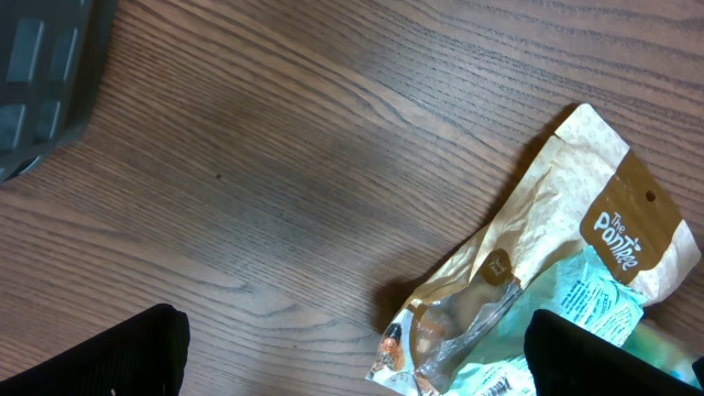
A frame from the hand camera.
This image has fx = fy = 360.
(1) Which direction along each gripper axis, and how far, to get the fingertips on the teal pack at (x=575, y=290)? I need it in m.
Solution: Right: 0.126 meters, down: 0.062 meters, forward: 0.085 meters
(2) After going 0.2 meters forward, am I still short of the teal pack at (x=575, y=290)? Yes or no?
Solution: No
